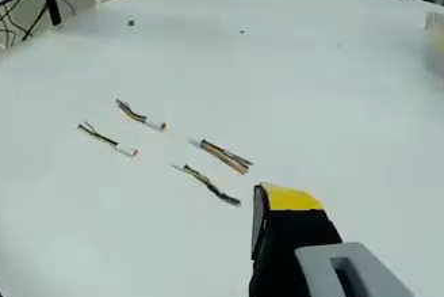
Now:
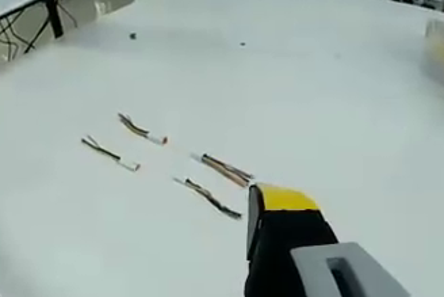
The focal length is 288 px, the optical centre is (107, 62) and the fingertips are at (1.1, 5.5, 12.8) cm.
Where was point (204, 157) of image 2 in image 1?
[203, 142]
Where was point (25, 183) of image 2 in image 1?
[22, 171]
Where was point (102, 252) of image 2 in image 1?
[99, 241]
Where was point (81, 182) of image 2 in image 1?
[79, 169]
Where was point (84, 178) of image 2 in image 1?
[81, 164]
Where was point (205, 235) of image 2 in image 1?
[204, 224]
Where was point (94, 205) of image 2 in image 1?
[91, 192]
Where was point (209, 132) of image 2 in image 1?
[207, 120]
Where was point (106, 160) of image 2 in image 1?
[103, 146]
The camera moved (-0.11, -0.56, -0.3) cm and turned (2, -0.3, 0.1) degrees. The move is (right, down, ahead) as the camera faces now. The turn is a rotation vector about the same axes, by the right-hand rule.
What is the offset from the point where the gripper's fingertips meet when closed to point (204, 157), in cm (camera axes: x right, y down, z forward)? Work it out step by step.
In image 1: (203, 142)
Lens distortion: too large to triangulate
Estimated depth ≈ 30.7 cm
Right of the camera ≈ 11.2 cm
Down from the camera ≈ 10.9 cm
From the fingertips = (right, down, depth) - fingertips = (11.2, 10.9, 30.7) - (1.1, 5.5, 12.8) = (10.1, 5.4, 17.9) cm
Would the fingertips close on that exact spot? no
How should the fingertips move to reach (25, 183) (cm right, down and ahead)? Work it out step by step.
In image 1: (22, 171)
Lens distortion: too large to triangulate
Estimated depth ≈ 32.7 cm
Right of the camera ≈ -10.3 cm
Down from the camera ≈ 15.1 cm
From the fingertips = (right, down, depth) - fingertips = (-10.3, 15.1, 32.7) - (1.1, 5.5, 12.8) = (-11.4, 9.6, 19.9) cm
Would the fingertips close on that exact spot? no
